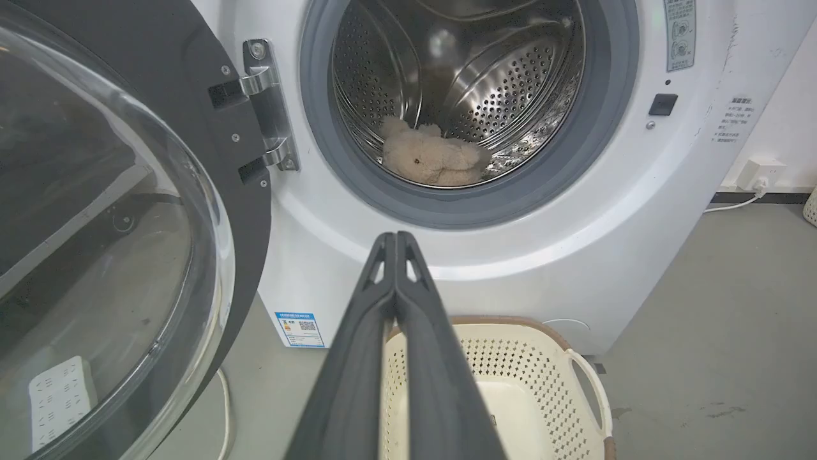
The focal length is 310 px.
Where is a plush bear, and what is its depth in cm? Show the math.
Position in the image: (431, 159)
Edge pixels: (384, 143), (484, 168)
Apparent span = sqrt((484 - 384)^2 + (168 - 143)^2) = 103 px
True span ≈ 18.2 cm
Depth = focal length * true span / apparent span = 310 * 18.2 / 103 = 54.8 cm
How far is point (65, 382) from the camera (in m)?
0.233
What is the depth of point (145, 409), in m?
0.225
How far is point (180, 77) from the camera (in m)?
0.231
